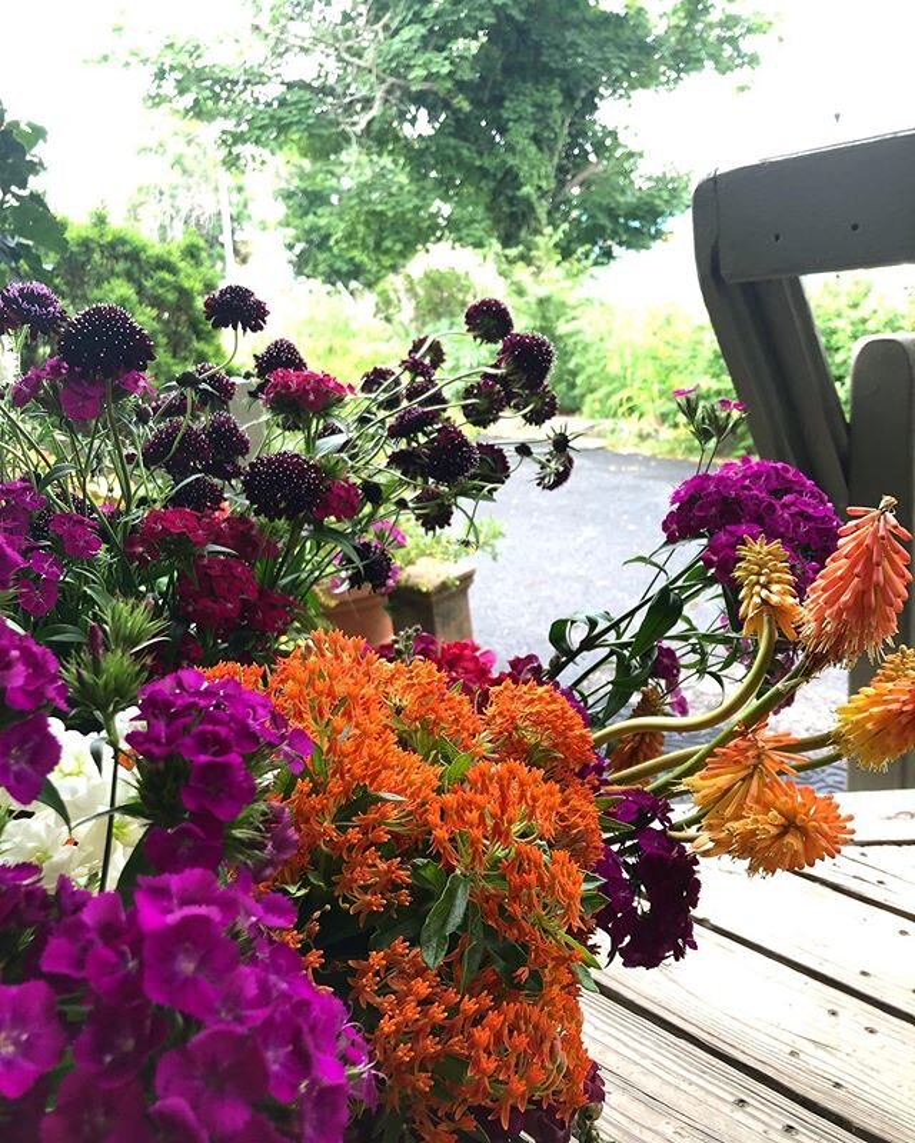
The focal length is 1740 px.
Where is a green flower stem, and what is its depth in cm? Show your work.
Location: (708, 715)
Endpoints: (595, 745), (771, 659)
Span in the image = sqrt((771 - 595)^2 + (745 - 659)^2) = 196 px
Physical span ≈ 9.9 cm
Distance from the camera = focal length * physical span / span in the image = 1740 * 9.9 / 196 = 87.9 cm
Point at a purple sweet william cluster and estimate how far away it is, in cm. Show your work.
Location: (212, 772)
Endpoints: (190, 669), (260, 876)
Span in the image = sqrt((260 - 190)^2 + (876 - 669)^2) = 219 px
Physical span ≈ 9.1 cm
Distance from the camera = focal length * physical span / span in the image = 1740 * 9.1 / 219 = 72.3 cm
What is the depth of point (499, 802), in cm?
80.2
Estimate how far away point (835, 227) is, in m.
1.279
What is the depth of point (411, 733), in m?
0.843
